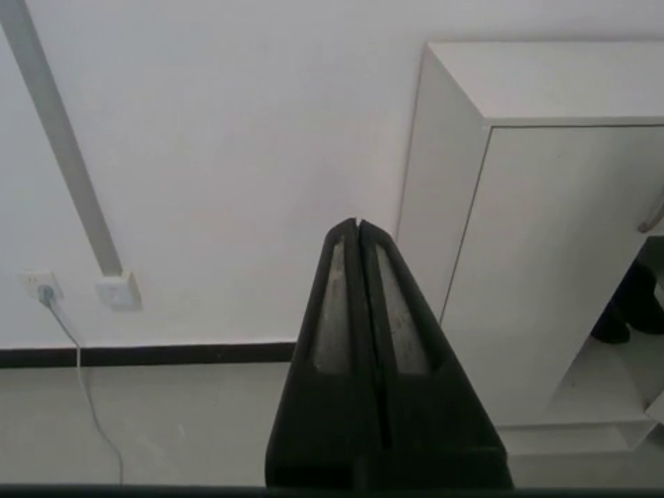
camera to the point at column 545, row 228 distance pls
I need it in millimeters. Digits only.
557

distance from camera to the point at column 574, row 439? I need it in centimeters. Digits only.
103.1

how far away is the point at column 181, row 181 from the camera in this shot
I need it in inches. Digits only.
31.8

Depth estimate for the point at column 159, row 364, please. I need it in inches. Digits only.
44.5

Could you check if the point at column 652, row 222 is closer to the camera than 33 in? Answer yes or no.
yes

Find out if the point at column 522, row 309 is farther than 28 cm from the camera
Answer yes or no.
yes

